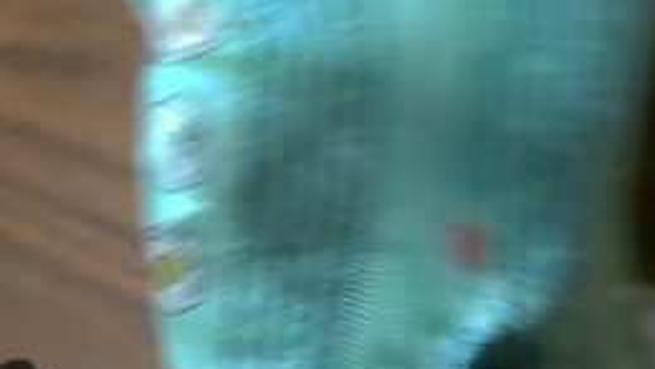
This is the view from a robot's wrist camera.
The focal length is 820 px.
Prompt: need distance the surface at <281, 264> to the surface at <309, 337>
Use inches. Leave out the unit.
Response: 0.4

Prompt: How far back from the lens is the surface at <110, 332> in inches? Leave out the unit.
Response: 7.2

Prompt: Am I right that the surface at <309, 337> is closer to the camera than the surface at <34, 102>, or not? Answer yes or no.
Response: yes

